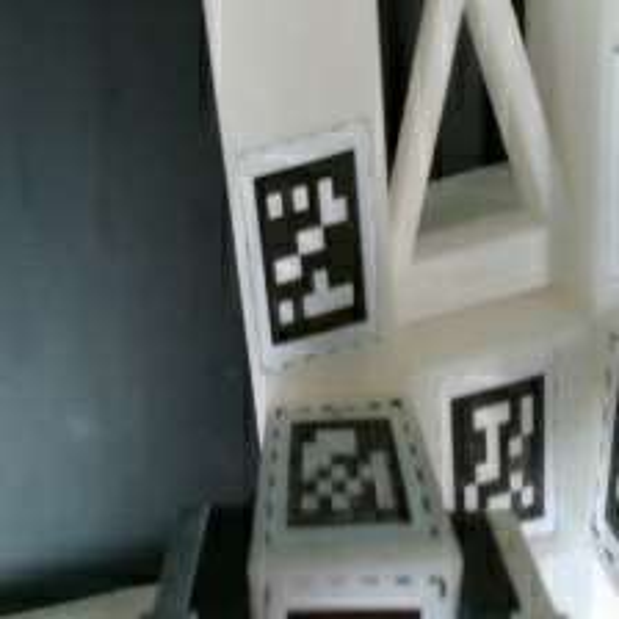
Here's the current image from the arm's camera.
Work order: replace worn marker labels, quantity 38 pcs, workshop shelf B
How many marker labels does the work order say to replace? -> 38 pcs
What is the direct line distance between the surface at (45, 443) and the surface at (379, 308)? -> 18 centimeters
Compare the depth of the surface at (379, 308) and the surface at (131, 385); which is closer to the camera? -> the surface at (379, 308)
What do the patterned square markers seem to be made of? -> They look like printed paper or card stuck onto the surfaces.
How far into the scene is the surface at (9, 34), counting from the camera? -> 17 centimeters
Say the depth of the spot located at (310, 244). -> 9 centimeters
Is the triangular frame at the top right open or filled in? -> Open in the middle
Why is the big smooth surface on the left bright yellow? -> It isn't yellow; it's dark grey
